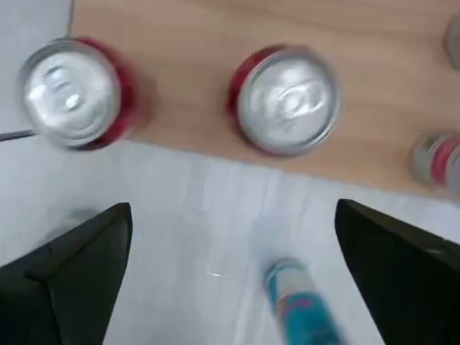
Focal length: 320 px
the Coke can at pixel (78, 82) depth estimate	17.1 cm
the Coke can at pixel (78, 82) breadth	6.1 cm
